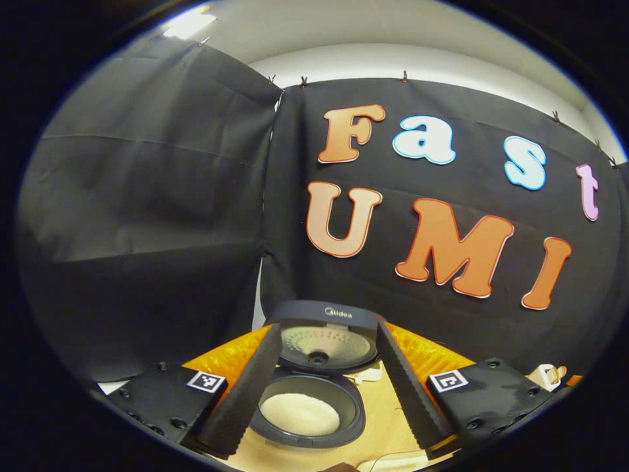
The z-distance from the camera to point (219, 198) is seventy-eight centimetres.
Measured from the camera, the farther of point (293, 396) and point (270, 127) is point (270, 127).
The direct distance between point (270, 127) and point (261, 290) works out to one hundred one centimetres.
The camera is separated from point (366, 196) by seventy-four centimetres.
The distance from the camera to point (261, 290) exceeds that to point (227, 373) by one hundred two centimetres.
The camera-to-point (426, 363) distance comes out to eight centimetres.
